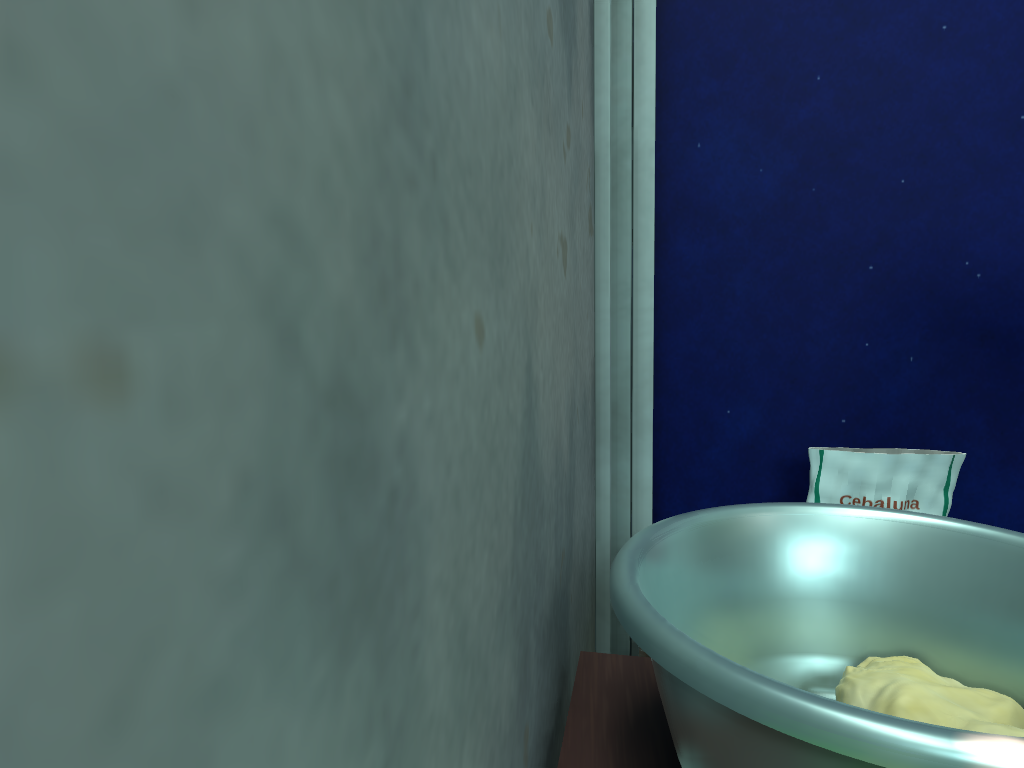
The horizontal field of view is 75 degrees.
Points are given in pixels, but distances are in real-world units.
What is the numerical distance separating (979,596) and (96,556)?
1.707 feet

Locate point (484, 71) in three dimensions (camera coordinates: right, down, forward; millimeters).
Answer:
(-11, -126, 272)

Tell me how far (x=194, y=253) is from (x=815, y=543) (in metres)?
0.50

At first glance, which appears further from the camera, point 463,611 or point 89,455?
point 463,611

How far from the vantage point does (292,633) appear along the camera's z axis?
12.8 cm

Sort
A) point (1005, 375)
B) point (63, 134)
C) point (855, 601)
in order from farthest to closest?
point (1005, 375), point (855, 601), point (63, 134)

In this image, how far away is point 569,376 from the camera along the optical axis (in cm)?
56.9

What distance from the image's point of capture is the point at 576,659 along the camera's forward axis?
0.64 metres

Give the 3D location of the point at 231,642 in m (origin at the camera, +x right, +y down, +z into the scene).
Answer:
(-0.046, 0.042, 0.109)

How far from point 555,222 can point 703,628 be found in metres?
0.30

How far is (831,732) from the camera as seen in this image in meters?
0.25

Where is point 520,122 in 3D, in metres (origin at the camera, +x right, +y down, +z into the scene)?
(0.004, -0.135, 0.348)

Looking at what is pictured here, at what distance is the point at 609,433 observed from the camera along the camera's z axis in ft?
2.72

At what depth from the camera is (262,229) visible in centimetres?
11.7

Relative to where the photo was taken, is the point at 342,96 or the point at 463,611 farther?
the point at 463,611

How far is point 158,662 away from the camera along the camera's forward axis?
3.65 inches

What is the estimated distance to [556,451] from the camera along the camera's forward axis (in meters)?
0.49

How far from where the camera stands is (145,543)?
0.09 m

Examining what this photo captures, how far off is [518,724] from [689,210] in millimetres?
673

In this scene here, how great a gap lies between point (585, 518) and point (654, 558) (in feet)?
0.95

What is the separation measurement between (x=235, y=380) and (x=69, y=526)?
0.119 ft

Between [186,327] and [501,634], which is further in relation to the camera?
[501,634]

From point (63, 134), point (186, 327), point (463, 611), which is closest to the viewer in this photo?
point (63, 134)
